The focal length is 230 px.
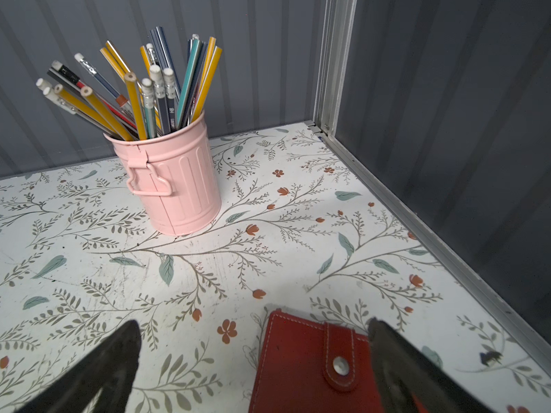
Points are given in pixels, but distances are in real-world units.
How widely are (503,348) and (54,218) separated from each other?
477 mm

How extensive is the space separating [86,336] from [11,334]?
0.230ft

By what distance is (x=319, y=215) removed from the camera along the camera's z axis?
284 mm

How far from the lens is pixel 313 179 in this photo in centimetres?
33.2

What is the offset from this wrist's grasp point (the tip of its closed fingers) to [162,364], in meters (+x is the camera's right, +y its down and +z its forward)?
(-0.078, 0.066, 0.080)

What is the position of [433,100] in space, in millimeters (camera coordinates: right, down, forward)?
(178, -114, 277)

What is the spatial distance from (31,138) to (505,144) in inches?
25.18

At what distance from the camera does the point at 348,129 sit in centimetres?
46.0

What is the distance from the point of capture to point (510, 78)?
0.692 ft

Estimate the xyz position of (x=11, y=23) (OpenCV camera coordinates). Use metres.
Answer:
(-0.354, -0.230, 0.275)

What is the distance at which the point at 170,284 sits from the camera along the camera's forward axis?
220mm

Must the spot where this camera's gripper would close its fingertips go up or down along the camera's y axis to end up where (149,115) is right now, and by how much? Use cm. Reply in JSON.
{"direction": "up", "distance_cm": 11.1}

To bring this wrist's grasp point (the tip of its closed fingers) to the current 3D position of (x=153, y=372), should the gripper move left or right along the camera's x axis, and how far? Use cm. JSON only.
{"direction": "left", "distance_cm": 8.4}

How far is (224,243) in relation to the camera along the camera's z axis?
0.835 feet

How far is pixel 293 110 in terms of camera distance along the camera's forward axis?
0.485 m

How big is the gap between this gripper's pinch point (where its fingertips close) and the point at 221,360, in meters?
0.110

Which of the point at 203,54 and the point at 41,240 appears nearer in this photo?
the point at 203,54

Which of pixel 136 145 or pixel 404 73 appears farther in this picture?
pixel 404 73

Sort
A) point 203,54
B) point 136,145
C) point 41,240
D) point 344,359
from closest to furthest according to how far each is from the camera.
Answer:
point 344,359
point 136,145
point 203,54
point 41,240

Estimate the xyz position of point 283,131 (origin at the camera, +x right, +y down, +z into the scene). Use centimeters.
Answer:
(1.2, -13.2, 43.4)

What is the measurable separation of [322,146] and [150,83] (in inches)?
11.77

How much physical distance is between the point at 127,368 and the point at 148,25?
0.417m

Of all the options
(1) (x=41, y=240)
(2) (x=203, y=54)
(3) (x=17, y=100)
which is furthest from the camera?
(3) (x=17, y=100)

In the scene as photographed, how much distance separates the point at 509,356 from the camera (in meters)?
0.186

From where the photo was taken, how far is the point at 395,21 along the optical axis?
0.993 ft

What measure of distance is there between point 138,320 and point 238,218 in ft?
0.456
